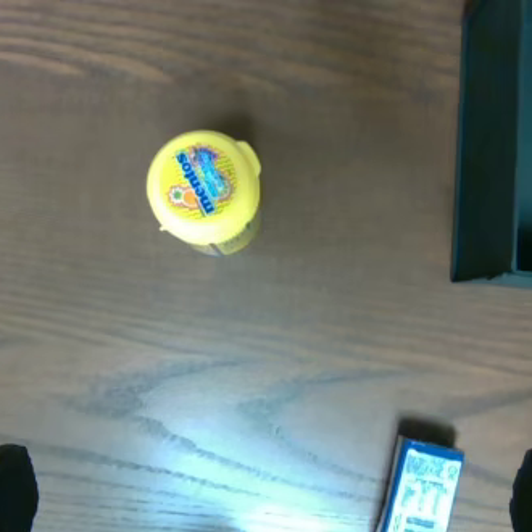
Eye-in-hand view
- Measure the sideways offset of the yellow round-lidded tub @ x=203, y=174 from the jaws. A rough figure will do.
- 3 centimetres to the left, approximately.
- Does pointing the jaws straight at the yellow round-lidded tub require an upward or a downward shift in the gripper camera image?
- Should be up.
- What's the depth of the yellow round-lidded tub in this frame? A rough figure will do.
- Close to 25 centimetres.
